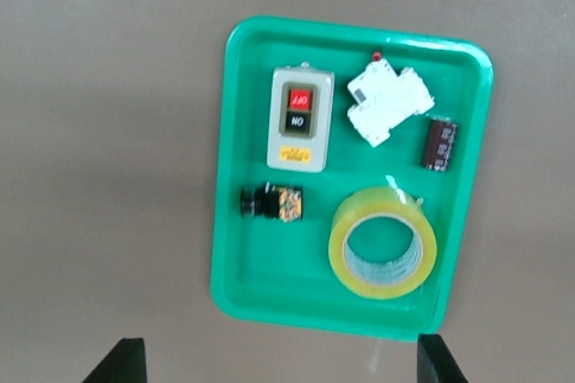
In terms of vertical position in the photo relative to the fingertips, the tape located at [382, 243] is further up.
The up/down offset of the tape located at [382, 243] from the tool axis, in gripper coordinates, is 5.2 cm down.
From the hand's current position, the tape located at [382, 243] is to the right.
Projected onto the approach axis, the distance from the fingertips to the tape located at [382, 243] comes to 35.7 cm.
